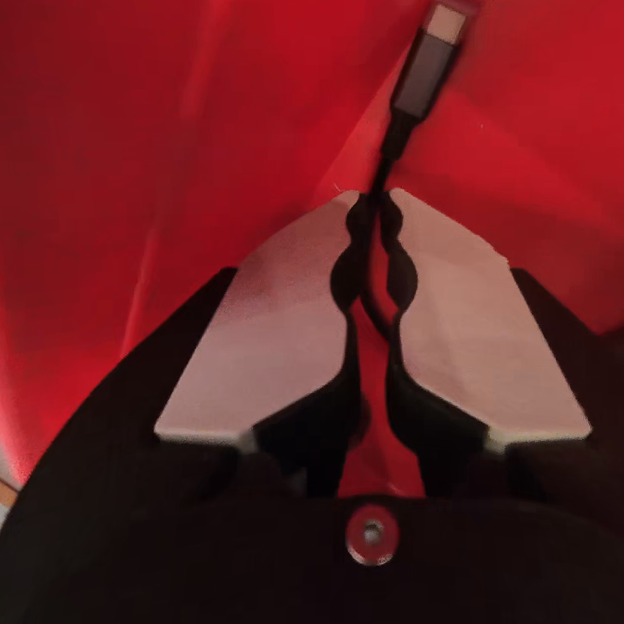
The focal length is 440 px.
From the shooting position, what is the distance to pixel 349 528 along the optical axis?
5.6 centimetres

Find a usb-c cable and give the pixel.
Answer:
(382, 175)

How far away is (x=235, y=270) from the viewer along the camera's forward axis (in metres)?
0.097

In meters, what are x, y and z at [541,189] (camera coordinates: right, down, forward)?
(0.065, -0.035, 0.111)

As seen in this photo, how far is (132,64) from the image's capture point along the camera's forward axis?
4.4cm

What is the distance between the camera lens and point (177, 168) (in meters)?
0.067

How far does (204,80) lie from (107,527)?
0.185ft

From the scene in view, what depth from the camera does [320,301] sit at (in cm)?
8.7

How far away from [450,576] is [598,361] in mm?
43

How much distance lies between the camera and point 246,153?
0.265ft

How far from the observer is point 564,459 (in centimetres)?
6.0

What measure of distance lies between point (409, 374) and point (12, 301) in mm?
54

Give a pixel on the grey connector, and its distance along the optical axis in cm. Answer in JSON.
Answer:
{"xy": [425, 68], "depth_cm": 9.8}

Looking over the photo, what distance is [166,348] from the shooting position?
83 mm

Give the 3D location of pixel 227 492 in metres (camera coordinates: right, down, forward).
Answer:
(-0.010, 0.022, 0.066)
